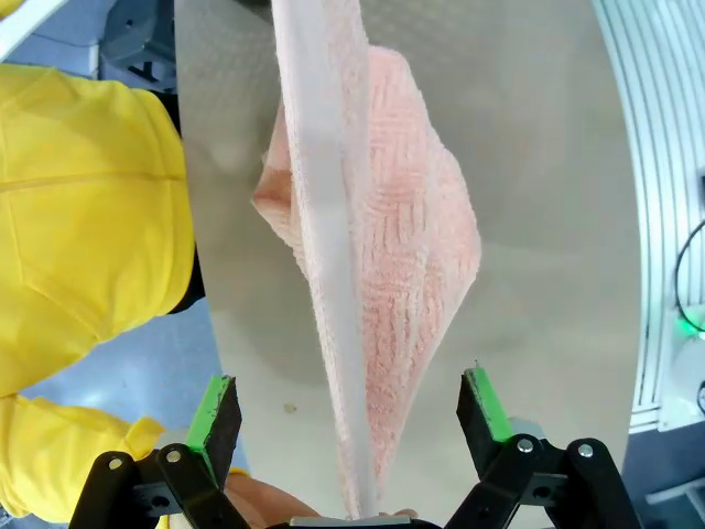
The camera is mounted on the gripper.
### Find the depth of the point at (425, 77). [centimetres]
about 43.8 cm

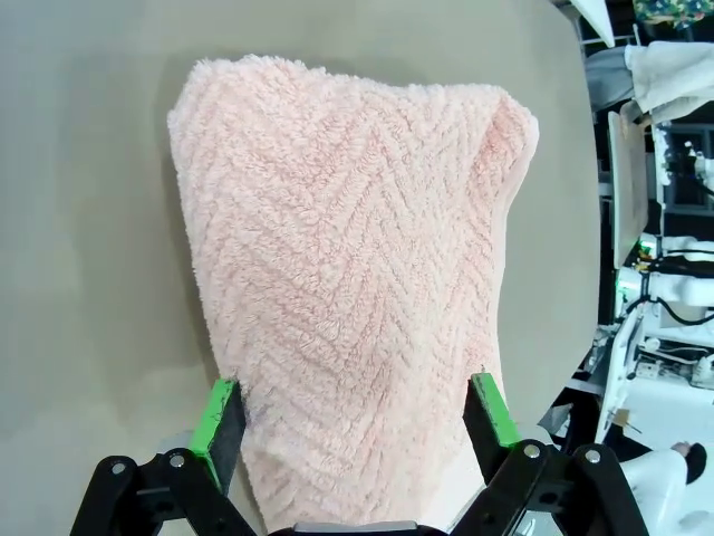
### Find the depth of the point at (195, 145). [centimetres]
about 11.6 cm

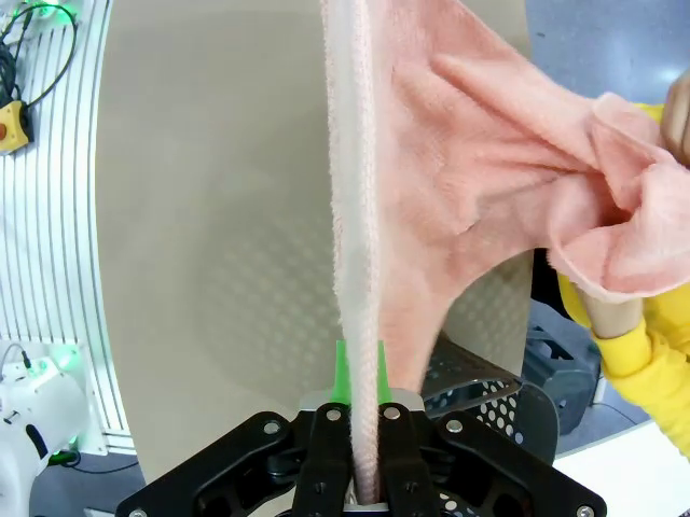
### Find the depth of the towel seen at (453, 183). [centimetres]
about 41.4 cm

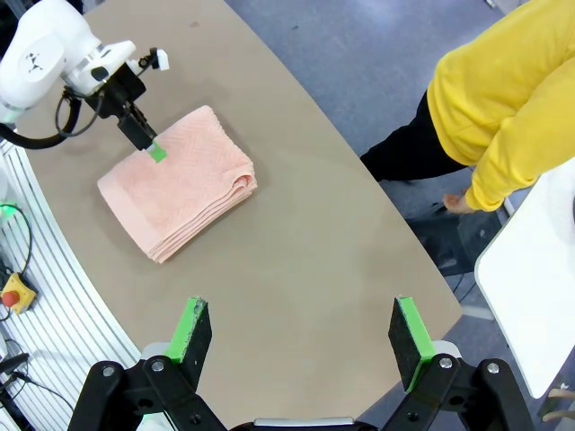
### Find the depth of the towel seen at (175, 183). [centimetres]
about 55.5 cm

